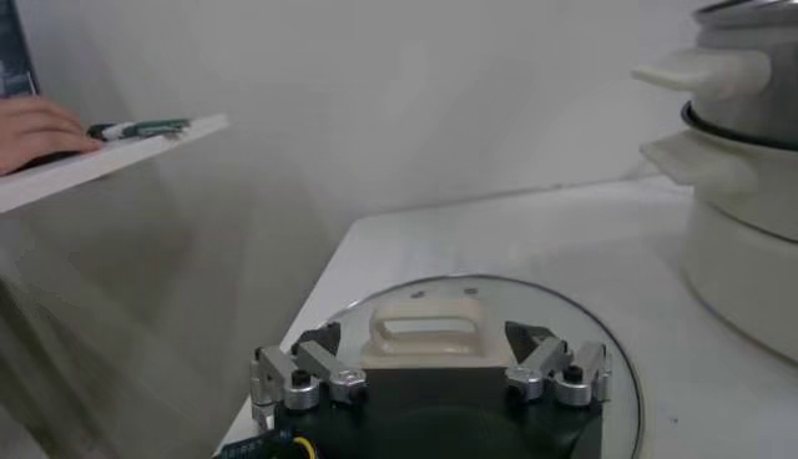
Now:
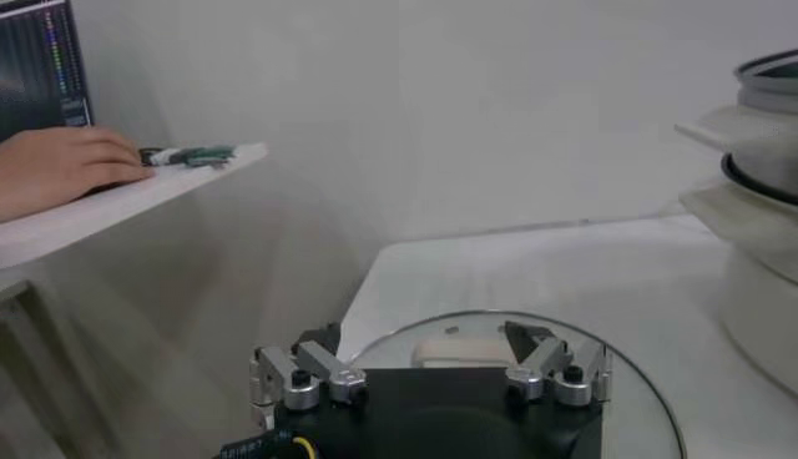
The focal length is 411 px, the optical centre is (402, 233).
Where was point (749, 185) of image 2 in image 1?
[707, 128]
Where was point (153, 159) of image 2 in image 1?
[106, 133]
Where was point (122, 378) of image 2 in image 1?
[100, 366]
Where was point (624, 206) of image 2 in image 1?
[595, 169]
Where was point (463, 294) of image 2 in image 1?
[433, 262]
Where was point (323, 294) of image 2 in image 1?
[298, 272]
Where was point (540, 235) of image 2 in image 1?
[513, 201]
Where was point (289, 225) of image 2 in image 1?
[260, 201]
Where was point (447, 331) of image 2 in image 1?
[413, 296]
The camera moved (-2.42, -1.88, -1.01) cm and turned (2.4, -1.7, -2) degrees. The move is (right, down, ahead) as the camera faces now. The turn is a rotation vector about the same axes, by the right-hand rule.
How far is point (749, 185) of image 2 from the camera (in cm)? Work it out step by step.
Same point in image 1: (707, 128)
Lens distortion: small
Without the rotation = (707, 128) rotated by (-2.4, 1.7, 2) degrees = (727, 155)
Shift in y = 155 - 185 = -30 px
Pixels from centre = 155 - 233 = -78 px
Depth = (focal length · move down - pixels from centre · move ahead) / shift = (411 · (-1.88) - (-78) · (-1.01)) / (-30) = (-772.68 - 78.78) / (-30) = -851.46 / (-30) = 28.4 cm
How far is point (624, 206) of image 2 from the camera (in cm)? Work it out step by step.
Same point in image 1: (595, 169)
Lens distortion: small
Without the rotation = (595, 169) rotated by (-2.4, 1.7, 2) degrees = (611, 193)
Shift in x = 611 - 624 = -13 px
Pixels from centre = 611 - 402 = 209 px
Depth = (focal length · move right - pixels from centre · move ahead) / shift = (411 · (-2.42) - 209 · (-1.01)) / (-13) = (-994.62 - (-211.09)) / (-13) = -783.53 / (-13) = 60.3 cm
